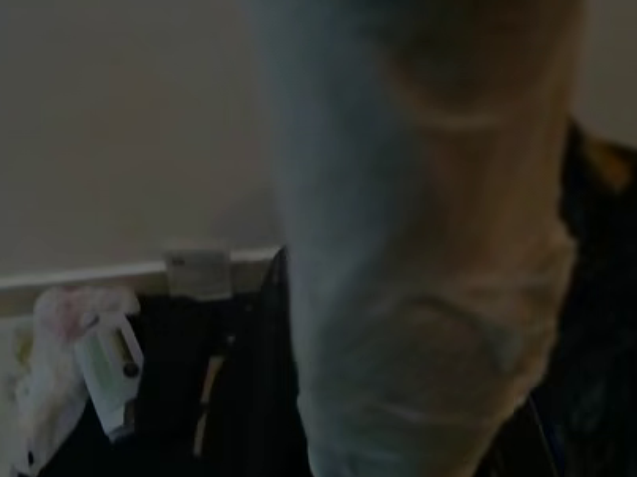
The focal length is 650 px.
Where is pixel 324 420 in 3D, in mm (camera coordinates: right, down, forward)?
(1, 18, 66)

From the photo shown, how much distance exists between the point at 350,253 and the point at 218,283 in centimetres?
84.0

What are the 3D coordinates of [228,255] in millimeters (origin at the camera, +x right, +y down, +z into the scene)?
(-117, 20, 849)

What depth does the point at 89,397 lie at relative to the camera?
832mm

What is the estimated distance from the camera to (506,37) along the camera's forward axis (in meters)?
0.049

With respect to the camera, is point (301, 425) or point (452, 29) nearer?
point (452, 29)

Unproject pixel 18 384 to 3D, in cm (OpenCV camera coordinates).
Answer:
(-38.3, 18.6, 84.1)

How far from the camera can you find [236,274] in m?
0.881

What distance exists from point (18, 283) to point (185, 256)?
9.22 inches

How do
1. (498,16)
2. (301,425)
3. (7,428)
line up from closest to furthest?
(498,16), (301,425), (7,428)

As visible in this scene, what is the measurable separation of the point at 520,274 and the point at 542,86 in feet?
0.058

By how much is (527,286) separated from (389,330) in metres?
0.013

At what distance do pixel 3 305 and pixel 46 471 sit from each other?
236 mm

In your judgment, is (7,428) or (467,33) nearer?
(467,33)

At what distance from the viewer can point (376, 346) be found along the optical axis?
0.062 meters

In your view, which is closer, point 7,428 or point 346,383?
point 346,383

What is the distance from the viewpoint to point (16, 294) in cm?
88.2

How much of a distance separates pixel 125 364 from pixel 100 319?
0.226 feet

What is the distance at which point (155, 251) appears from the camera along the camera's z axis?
0.845 meters

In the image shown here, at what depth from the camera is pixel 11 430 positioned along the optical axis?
0.836 m

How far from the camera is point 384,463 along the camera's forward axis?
67 mm

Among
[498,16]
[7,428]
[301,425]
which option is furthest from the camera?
[7,428]

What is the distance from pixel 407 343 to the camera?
62 mm
